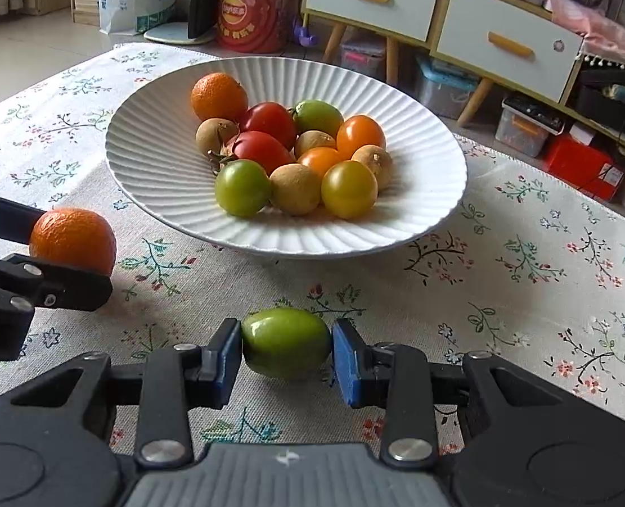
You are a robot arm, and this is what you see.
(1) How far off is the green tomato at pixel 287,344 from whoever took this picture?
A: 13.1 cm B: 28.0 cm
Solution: A: 13.1 cm
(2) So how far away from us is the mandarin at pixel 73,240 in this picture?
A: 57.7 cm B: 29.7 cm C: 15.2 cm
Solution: C: 15.2 cm
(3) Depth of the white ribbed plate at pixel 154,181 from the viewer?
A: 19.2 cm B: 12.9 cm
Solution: A: 19.2 cm
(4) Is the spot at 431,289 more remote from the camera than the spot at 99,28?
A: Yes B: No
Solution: B: No
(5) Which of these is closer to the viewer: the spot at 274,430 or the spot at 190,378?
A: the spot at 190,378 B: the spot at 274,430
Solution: A: the spot at 190,378
